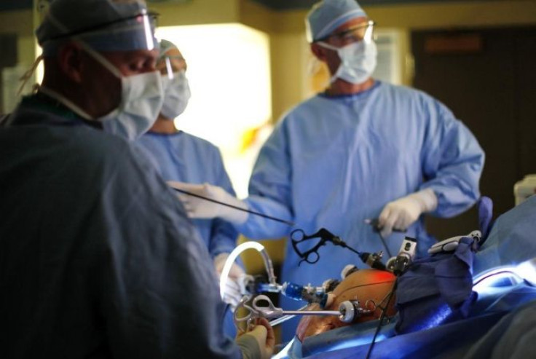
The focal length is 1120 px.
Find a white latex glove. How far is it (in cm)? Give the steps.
Pixel: (208, 205)
Edges: (167, 183), (247, 215)
Span in pixels = √((247 - 167)² + (215 - 183)²) = 86 px
Real span ≈ 19.6 cm
Distance = focal length × real span / span in pixels = 1120 × 19.6 / 86 = 255.3 cm
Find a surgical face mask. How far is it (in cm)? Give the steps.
Pixel: (132, 101)
Edges: (100, 54), (138, 137)
Span in pixels = √((138 - 100)² + (137 - 54)²) = 91 px
Real span ≈ 16.5 cm
Distance = focal length × real span / span in pixels = 1120 × 16.5 / 91 = 203.1 cm
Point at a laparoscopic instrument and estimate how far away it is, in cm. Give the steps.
Pixel: (277, 312)
Edges: (234, 311), (374, 309)
Span in pixels = √((374 - 234)² + (311 - 309)²) = 140 px
Real span ≈ 26.1 cm
Distance = focal length × real span / span in pixels = 1120 × 26.1 / 140 = 208.8 cm
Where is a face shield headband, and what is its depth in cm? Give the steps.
Pixel: (109, 35)
Edges: (42, 44), (153, 30)
Span in pixels = √((153 - 42)² + (44 - 30)²) = 112 px
Real span ≈ 19.1 cm
Distance = focal length × real span / span in pixels = 1120 × 19.1 / 112 = 191.0 cm
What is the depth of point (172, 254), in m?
1.764
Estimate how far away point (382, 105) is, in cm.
278.1
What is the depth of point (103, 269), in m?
1.731
